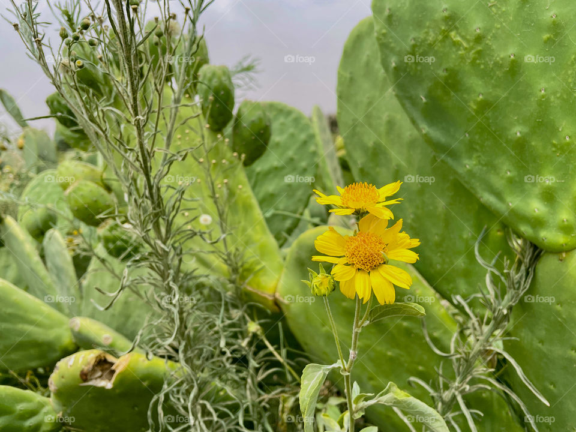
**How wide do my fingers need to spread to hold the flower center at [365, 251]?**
1.8 centimetres.

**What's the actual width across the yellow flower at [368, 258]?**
4.5 centimetres.

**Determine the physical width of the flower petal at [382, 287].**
0.9 centimetres.

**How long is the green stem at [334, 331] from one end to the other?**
3.5 centimetres.

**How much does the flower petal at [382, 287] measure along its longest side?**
1.7 centimetres.

